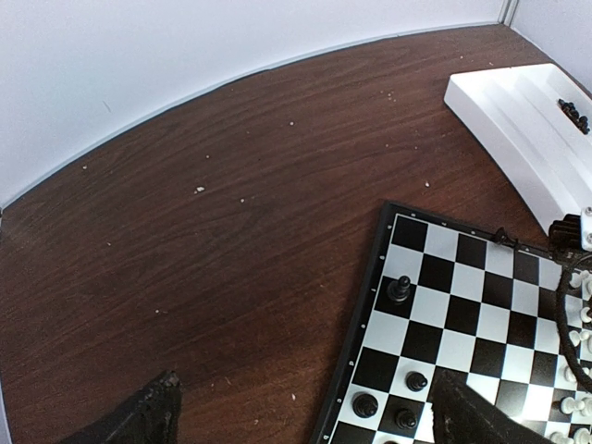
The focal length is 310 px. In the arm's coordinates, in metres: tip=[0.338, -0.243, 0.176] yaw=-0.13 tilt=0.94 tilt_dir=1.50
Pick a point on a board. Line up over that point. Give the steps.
Board: at (475, 318)
Going straight down, the gripper lands at: (320, 392)
Gap right in the picture ≈ 0.136 m
Gap up in the picture ≈ 0.052 m
Picture right, in the arm's axes = (cos(yaw), sin(yaw)) = (cos(-0.13), sin(-0.13)) = (0.992, -0.130)
Picture up, in the arm's axes = (-sin(yaw), cos(yaw)) = (0.130, 0.992)
Move = gap right × picture right + gap up × picture up = 0.136 × (0.992, -0.130) + 0.052 × (0.130, 0.992) = (0.142, 0.034) m
Goal = tip + move = (0.338, -0.243) + (0.142, 0.034) = (0.480, -0.209) m
Length of the move = √(0.142² + 0.034²) = 0.146 m
Lined up before moving (within 0.02 m)? 0.146 ≥ 0.02, so no
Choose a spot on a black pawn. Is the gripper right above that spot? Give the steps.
Black pawn: at (364, 404)
Going straight down, the gripper lands at: (320, 392)
Gap right in the picture ≈ 0.034 m
Gap up in the picture ≈ -0.011 m
Picture right, in the arm's axes = (cos(yaw), sin(yaw)) = (cos(-0.13), sin(-0.13)) = (0.992, -0.130)
Picture up, in the arm's axes = (-sin(yaw), cos(yaw)) = (0.130, 0.992)
Move = gap right × picture right + gap up × picture up = 0.034 × (0.992, -0.130) + (-0.011) × (0.130, 0.992) = (0.032, -0.015) m
Goal = tip + move = (0.338, -0.243) + (0.032, -0.015) = (0.370, -0.258) m
Length of the move = √(0.032² + (-0.015)²) = 0.035 m
Lined up (within 0.02 m)? 0.035 ≥ 0.02, so no
